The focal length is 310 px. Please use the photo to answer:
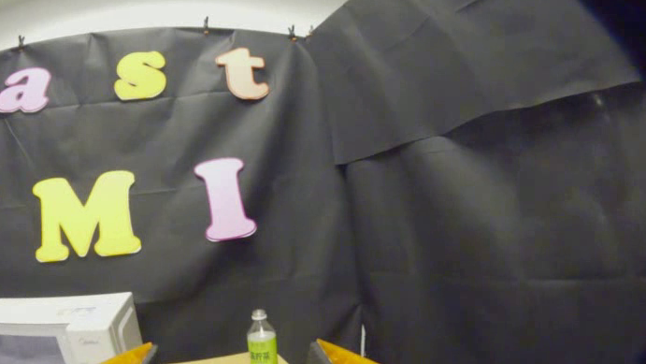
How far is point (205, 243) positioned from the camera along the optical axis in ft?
2.680

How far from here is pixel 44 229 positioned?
587mm

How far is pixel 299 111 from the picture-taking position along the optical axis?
3.689 feet

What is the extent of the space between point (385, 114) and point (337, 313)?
757 mm

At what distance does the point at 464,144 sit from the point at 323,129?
22.91 inches

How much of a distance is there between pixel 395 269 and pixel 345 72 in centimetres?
78.4

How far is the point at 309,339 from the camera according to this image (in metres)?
0.891

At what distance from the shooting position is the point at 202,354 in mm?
717

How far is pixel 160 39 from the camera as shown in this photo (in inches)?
37.68

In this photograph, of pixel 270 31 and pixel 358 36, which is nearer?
pixel 358 36

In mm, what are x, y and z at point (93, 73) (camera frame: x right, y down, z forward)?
(-763, -501, 786)

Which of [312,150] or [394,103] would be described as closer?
[394,103]

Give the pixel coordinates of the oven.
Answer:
(43, 341)

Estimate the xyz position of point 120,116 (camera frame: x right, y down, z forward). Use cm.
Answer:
(-63.5, -27.7, 80.2)

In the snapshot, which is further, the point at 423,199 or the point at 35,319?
the point at 423,199

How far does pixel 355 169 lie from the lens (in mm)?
1036

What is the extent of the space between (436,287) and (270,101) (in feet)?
2.879

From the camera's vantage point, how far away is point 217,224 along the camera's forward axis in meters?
0.847
